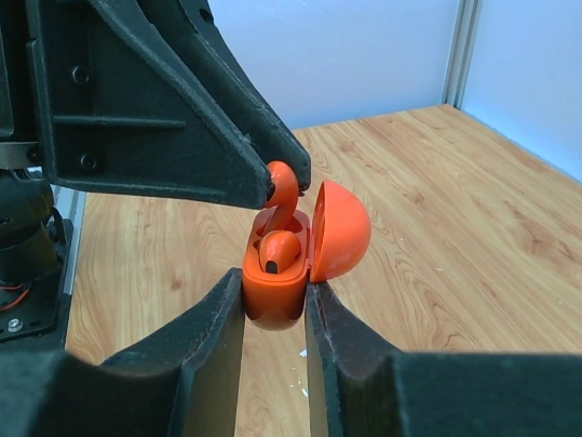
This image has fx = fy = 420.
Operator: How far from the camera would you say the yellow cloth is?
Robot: No yellow cloth in this image
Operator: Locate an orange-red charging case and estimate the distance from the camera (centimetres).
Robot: (275, 283), 12.3 cm
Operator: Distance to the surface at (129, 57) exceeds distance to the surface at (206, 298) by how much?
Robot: 2.4 cm
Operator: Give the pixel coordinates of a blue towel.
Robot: Not in frame
